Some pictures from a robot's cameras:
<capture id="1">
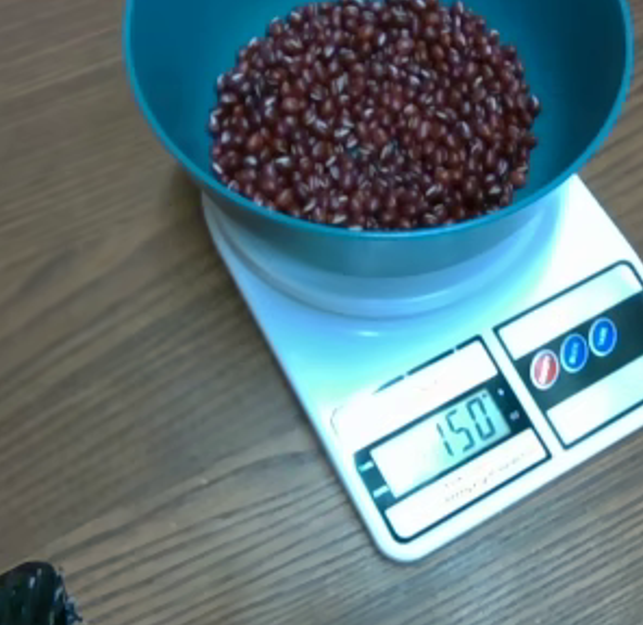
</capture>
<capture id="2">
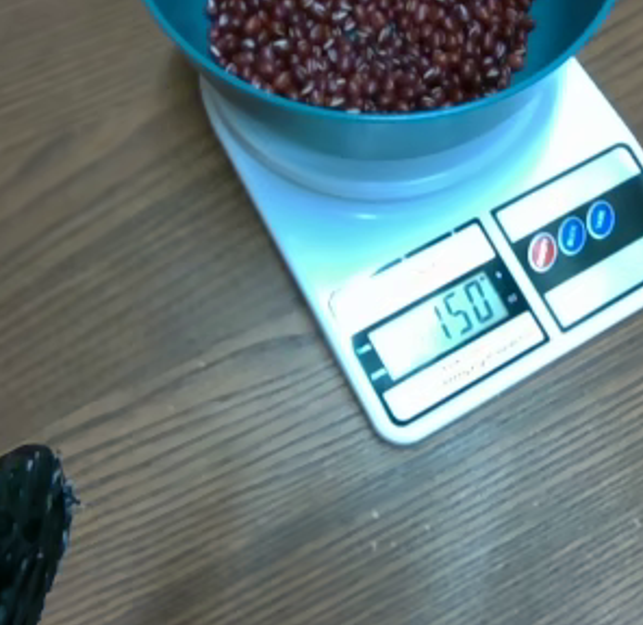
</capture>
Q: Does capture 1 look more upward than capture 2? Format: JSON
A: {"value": "yes"}
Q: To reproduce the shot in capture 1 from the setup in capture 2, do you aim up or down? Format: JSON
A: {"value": "up"}
